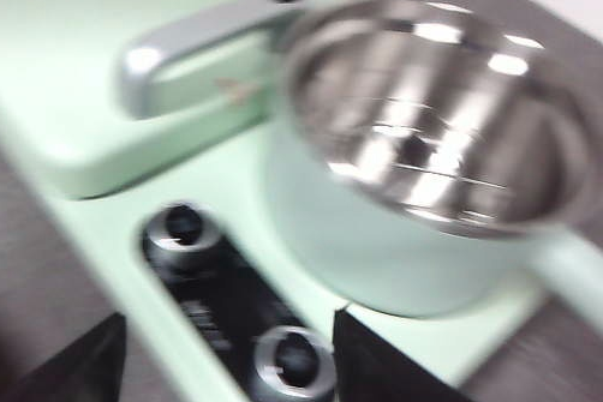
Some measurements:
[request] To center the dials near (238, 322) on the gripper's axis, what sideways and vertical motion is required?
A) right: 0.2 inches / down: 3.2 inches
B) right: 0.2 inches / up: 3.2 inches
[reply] A)
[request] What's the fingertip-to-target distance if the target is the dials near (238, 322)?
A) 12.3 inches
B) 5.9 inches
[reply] B)
